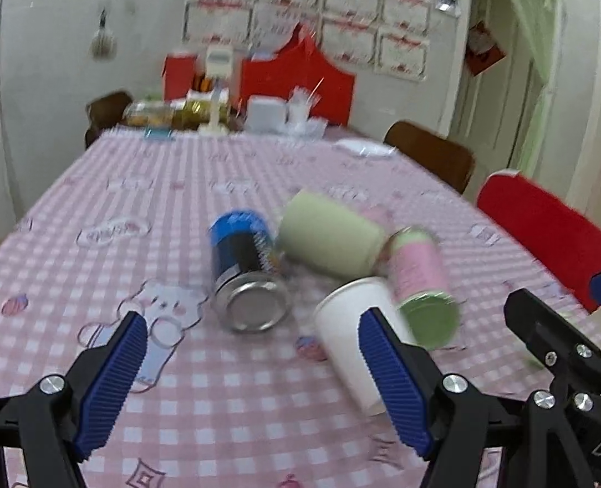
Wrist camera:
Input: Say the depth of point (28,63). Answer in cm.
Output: 91.2 cm.
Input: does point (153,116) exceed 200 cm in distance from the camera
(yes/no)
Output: No.
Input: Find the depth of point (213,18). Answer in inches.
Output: 42.2 in.
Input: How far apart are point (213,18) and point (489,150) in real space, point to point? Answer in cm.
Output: 200.2 cm.
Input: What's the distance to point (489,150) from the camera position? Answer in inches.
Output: 83.8 in.
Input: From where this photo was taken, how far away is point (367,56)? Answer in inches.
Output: 51.5 in.
